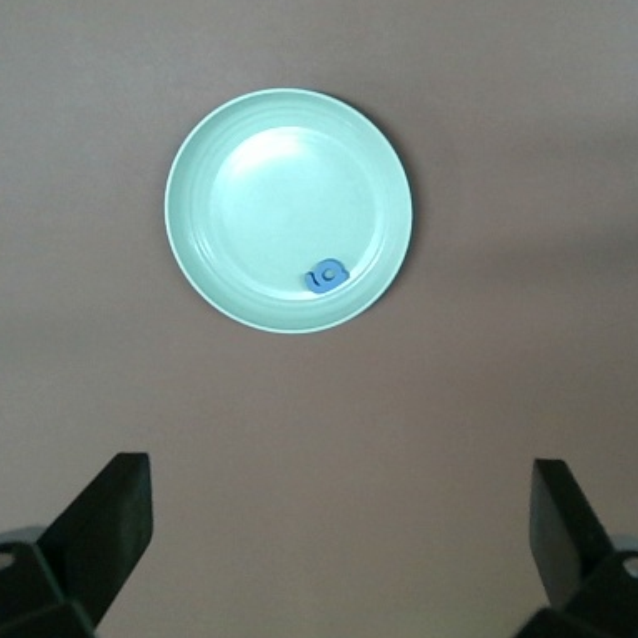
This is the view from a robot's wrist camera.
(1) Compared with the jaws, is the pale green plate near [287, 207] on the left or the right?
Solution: left
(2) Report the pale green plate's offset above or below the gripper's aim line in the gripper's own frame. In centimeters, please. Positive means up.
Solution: 6.2
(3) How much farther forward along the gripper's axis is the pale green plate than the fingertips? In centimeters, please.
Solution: 38.1
